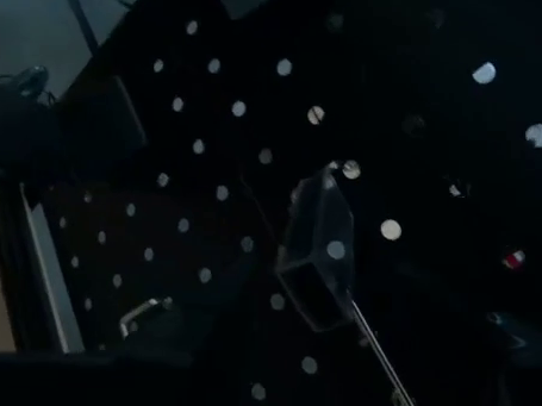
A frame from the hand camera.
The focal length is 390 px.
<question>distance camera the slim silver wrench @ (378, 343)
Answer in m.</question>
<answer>About 0.161 m from the camera.</answer>
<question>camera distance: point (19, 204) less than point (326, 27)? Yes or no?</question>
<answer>no</answer>
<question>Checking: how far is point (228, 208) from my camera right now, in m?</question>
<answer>0.206 m.</answer>
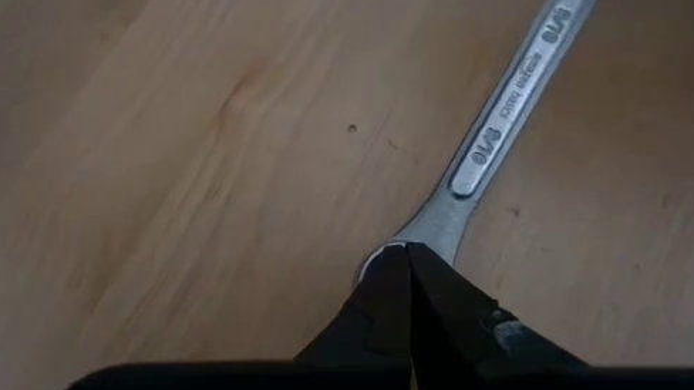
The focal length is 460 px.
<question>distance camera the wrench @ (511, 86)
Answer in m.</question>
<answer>About 0.127 m from the camera.</answer>
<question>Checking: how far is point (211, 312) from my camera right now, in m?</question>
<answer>0.113 m.</answer>
